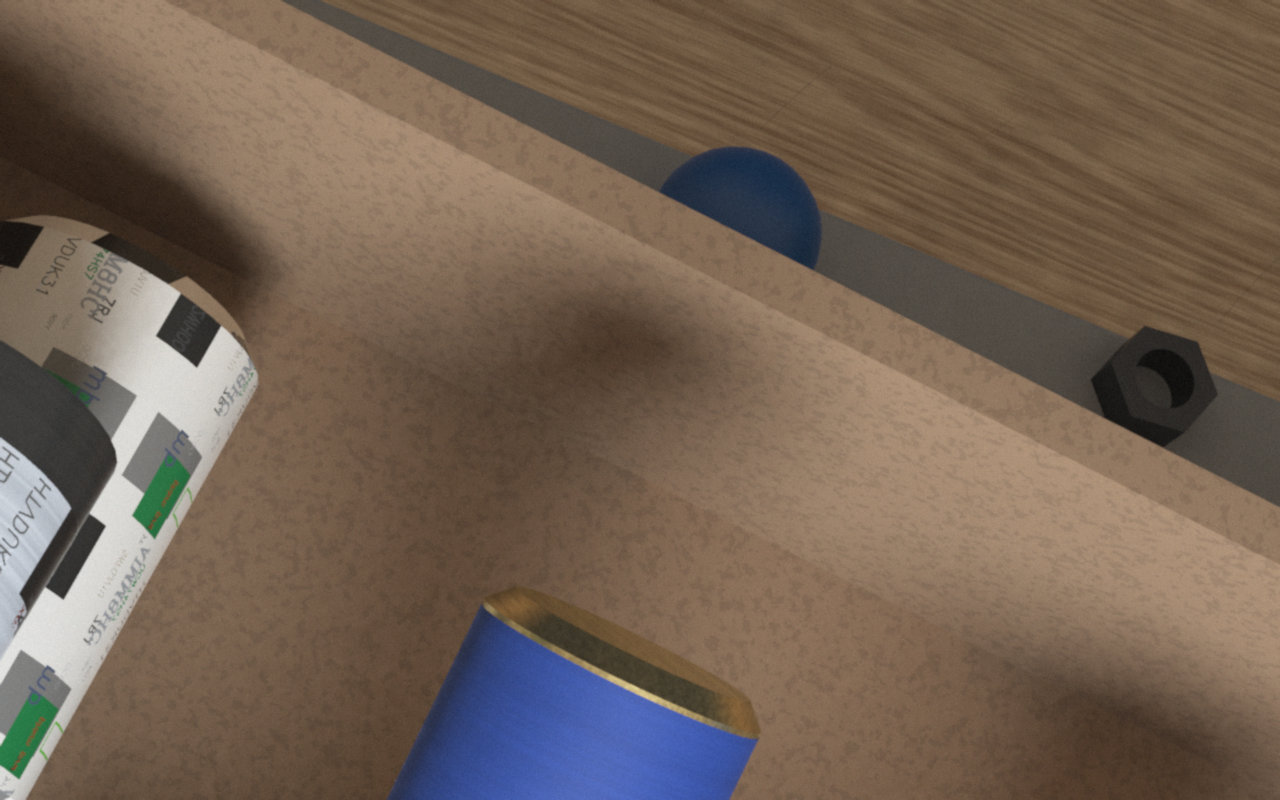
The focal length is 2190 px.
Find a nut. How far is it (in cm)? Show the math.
Location: (1175, 371)
Opposite edges: (1118, 350), (1195, 420)
Size in pixels = sqrt((1195 - 1118)**2 + (420 - 350)**2) = 104 px
Real size ~ 2.6 cm
Depth = focal length * real size / size in pixels = 2190 * 2.6 / 104 = 54.8 cm
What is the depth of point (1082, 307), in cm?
146.5
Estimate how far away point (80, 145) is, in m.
0.50
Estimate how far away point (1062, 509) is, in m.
0.45
